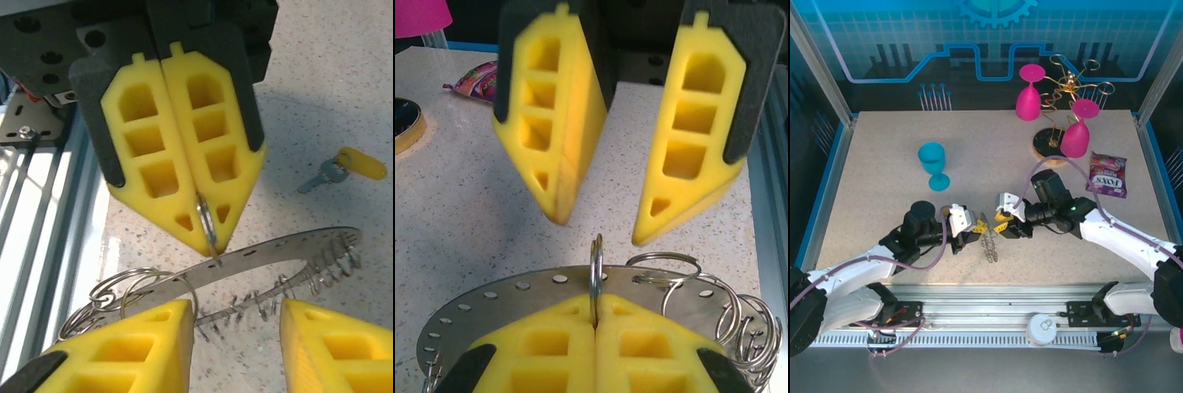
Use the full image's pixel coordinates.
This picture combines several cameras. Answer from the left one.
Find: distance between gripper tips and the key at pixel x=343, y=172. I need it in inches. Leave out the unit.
9.8

